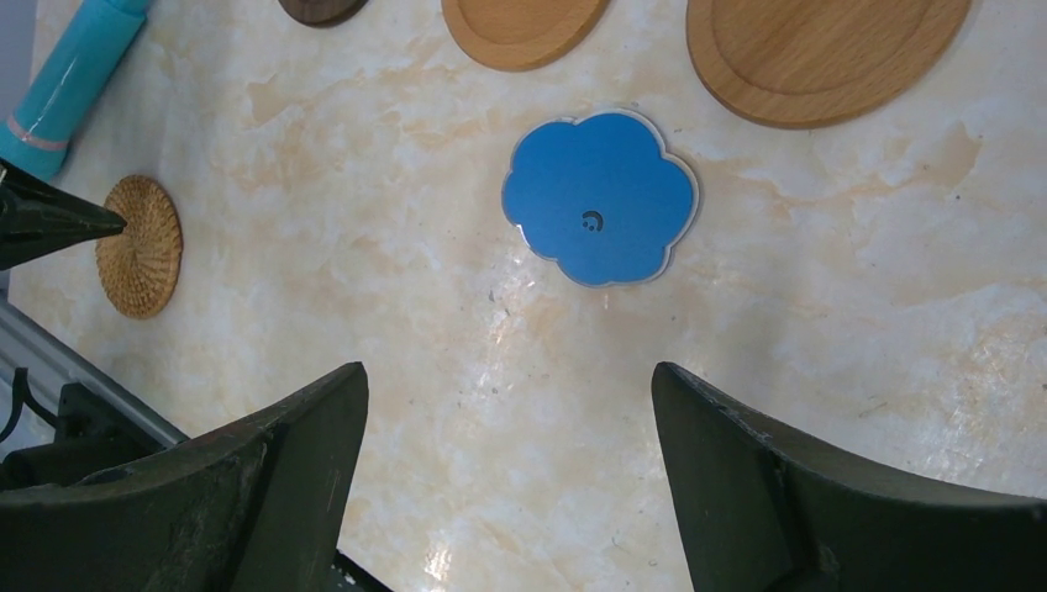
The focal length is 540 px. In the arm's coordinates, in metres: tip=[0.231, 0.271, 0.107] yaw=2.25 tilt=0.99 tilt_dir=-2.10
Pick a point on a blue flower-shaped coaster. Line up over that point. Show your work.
Blue flower-shaped coaster: at (601, 191)
Spot straight below the gripper: (615, 353)
Offset right in the picture ≈ -0.004 m
Offset up in the picture ≈ 0.070 m
Picture right, in the arm's axes = (cos(yaw), sin(yaw)) = (cos(2.25), sin(2.25)) = (-0.628, 0.778)
Picture up, in the arm's axes = (-sin(yaw), cos(yaw)) = (-0.778, -0.628)
Move = offset right · picture right + offset up · picture up = -0.004 · (-0.628, 0.778) + 0.070 · (-0.778, -0.628) = (-0.052, -0.047) m
Target = tip + move = (0.231, 0.271) + (-0.052, -0.047) = (0.179, 0.224) m
Length of the move = √((-0.052)² + (-0.047)²) = 0.070 m
Lined up already (within 0.02 m)? 0.070 ≥ 0.02, so no
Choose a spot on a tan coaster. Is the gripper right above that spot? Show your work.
Tan coaster: at (514, 33)
Spot straight below the gripper: (615, 353)
Offset right in the picture ≈ -0.043 m
Offset up in the picture ≈ 0.146 m
Picture right, in the arm's axes = (cos(yaw), sin(yaw)) = (cos(2.25), sin(2.25)) = (-0.628, 0.778)
Picture up, in the arm's axes = (-sin(yaw), cos(yaw)) = (-0.778, -0.628)
Move = offset right · picture right + offset up · picture up = -0.043 · (-0.628, 0.778) + 0.146 · (-0.778, -0.628) = (-0.087, -0.125) m
Target = tip + move = (0.231, 0.271) + (-0.087, -0.125) = (0.144, 0.146) m
Length of the move = √((-0.087)² + (-0.125)²) = 0.152 m
Lined up (within 0.02 m)? 0.152 ≥ 0.02, so no
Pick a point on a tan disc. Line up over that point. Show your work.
Tan disc: at (805, 62)
Spot straight below the gripper: (615, 353)
Offset right in the picture ≈ 0.075 m
Offset up in the picture ≈ 0.108 m
Picture right, in the arm's axes = (cos(yaw), sin(yaw)) = (cos(2.25), sin(2.25)) = (-0.628, 0.778)
Picture up, in the arm's axes = (-sin(yaw), cos(yaw)) = (-0.778, -0.628)
Move = offset right · picture right + offset up · picture up = 0.075 · (-0.628, 0.778) + 0.108 · (-0.778, -0.628) = (-0.131, -0.009) m
Target = tip + move = (0.231, 0.271) + (-0.131, -0.009) = (0.100, 0.262) m
Length of the move = √((-0.131)² + (-0.009)²) = 0.131 m
Lined up already (within 0.02 m)? 0.131 ≥ 0.02, so no
